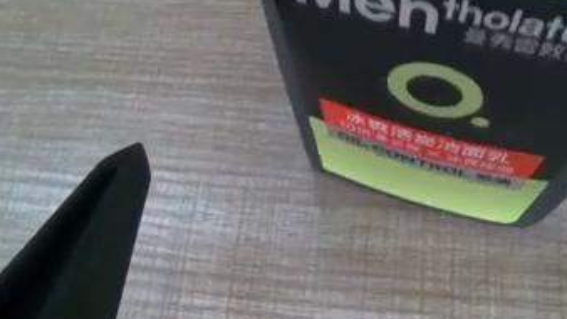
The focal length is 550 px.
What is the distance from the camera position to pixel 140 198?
0.118m

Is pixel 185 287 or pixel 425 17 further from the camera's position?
pixel 185 287

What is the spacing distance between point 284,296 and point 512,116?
7.9 centimetres

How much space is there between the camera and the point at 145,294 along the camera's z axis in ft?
0.489

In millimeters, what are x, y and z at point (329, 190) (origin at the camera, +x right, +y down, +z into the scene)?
(13, 9, 153)

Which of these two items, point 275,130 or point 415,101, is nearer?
point 415,101

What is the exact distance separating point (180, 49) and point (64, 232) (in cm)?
9.7

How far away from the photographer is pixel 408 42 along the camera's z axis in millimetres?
82

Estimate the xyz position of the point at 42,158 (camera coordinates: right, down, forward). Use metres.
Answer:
(-0.072, 0.000, 0.169)

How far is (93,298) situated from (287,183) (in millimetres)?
74

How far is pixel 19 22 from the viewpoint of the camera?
0.190 meters

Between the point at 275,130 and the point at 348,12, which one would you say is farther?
the point at 275,130

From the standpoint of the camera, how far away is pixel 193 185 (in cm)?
15.9

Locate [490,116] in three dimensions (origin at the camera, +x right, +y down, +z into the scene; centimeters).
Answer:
(3.6, -0.7, 9.3)

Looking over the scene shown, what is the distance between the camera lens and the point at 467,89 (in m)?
0.088

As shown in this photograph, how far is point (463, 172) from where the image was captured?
0.116 metres

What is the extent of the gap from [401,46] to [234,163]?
0.085m

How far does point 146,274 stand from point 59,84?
7.0 cm

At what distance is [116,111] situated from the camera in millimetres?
172

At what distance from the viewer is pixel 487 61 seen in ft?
0.261
